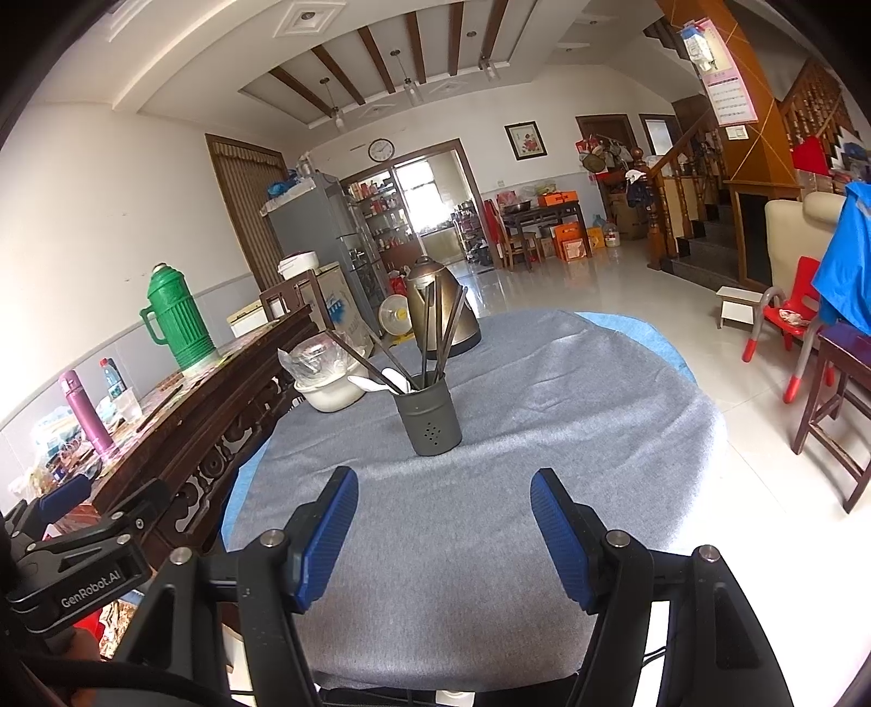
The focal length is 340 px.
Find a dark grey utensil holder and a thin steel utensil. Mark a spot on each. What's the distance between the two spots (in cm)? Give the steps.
Dark grey utensil holder: pixel (428, 413), depth ≈ 44.8 cm
Thin steel utensil: pixel (449, 335), depth ≈ 47.0 cm
Gap across the image ≈ 11.2 cm
Depth gap = 47.0 - 44.8 = 2.2 cm
Straight-line distance = √(gap across the image² + depth gap²) = √(11.2² + 2.2²) = 11.4 cm
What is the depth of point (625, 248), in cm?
364.9
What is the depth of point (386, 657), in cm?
23.0
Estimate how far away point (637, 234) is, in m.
3.77
